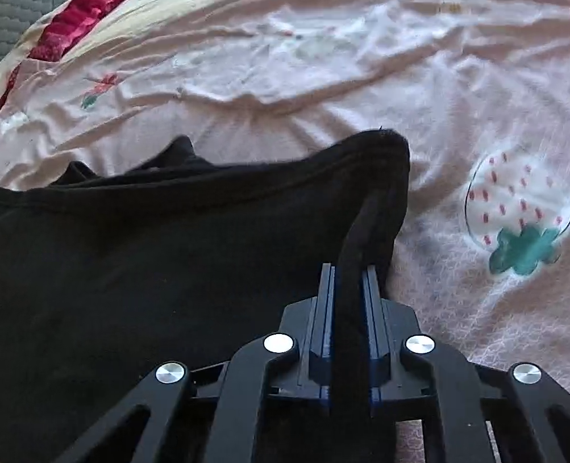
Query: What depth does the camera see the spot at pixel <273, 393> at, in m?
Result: ~0.071 meters.
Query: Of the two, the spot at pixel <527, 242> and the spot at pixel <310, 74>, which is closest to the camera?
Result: The spot at pixel <527, 242>.
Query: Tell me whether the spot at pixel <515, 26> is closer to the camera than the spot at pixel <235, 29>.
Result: Yes.
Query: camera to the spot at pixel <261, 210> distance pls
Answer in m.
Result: ~0.175 meters.
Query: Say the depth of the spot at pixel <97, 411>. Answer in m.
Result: ~0.142 meters.
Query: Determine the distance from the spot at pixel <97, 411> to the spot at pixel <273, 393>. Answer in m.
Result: ~0.131 meters.
